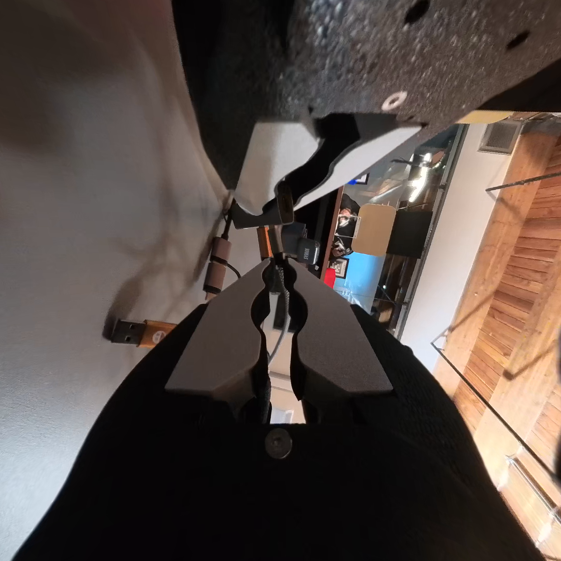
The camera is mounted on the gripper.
- estimated depth of the surface at (257, 394) (centimetres): 7.8
- estimated depth of the surface at (170, 116) (centimetres): 12.8
- estimated depth of the surface at (84, 369) (centimetres): 10.7
- estimated depth of the surface at (498, 376) (centimetres): 312.5
- estimated depth of the surface at (152, 243) (centimetres): 13.4
- estimated depth of the surface at (105, 213) (centimetres): 10.2
